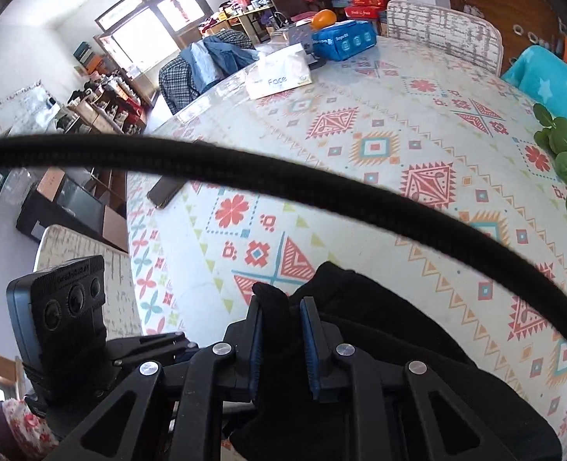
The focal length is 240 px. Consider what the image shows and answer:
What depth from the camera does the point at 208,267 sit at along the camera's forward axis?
28.7 cm

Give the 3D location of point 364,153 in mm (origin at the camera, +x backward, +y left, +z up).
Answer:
(-289, -107, 102)

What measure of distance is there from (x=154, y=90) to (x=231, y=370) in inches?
196.52

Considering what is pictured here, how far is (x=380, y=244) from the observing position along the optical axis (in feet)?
0.741

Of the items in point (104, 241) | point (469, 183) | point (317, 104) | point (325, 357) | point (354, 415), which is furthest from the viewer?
point (104, 241)

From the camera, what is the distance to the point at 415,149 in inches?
10.40

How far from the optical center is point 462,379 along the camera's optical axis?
4.51 inches

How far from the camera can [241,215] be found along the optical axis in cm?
30.9

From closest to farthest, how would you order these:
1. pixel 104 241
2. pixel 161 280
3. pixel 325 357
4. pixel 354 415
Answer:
pixel 354 415 < pixel 325 357 < pixel 161 280 < pixel 104 241

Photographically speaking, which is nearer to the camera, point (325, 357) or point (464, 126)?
point (325, 357)

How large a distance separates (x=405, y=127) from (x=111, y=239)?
50.05 inches

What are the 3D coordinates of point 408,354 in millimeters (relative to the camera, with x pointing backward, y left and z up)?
(-142, -93, -91)

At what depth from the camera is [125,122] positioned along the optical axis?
234.0 centimetres

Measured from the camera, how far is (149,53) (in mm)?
2972

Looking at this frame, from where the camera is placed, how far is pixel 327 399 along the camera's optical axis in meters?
0.062

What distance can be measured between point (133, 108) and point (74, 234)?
113.99 inches

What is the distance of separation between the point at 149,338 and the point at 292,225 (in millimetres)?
190

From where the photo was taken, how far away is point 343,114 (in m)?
0.343

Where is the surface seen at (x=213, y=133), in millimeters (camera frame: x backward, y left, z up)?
(-454, 146, 203)

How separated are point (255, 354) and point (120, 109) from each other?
342.6 centimetres

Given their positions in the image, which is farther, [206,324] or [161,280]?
[161,280]

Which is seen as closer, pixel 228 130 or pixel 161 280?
pixel 161 280

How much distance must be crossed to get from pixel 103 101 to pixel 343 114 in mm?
3147
